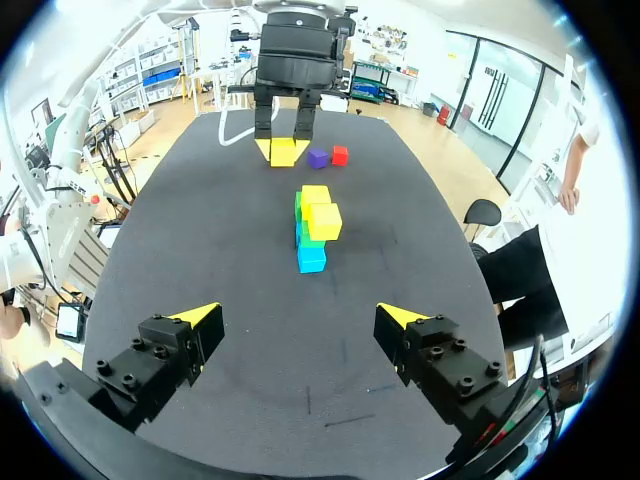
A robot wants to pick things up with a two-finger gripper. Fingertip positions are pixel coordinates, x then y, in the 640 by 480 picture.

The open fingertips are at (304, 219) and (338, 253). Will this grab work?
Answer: No

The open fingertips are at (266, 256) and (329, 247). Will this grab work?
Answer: No

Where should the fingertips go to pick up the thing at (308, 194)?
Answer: [[297, 199], [338, 250]]

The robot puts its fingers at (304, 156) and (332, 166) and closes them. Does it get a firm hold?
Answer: Yes

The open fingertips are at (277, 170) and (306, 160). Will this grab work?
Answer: No

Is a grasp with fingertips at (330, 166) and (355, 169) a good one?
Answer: No

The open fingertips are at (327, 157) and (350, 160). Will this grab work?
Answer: Yes

